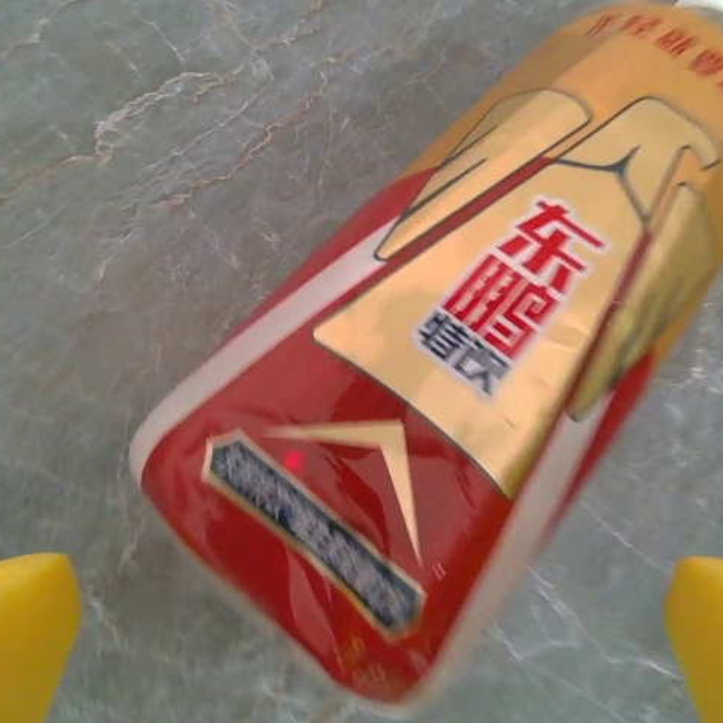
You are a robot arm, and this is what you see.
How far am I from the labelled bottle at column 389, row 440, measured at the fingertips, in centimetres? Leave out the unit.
2.4
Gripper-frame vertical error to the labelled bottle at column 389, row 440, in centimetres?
up: 2.3
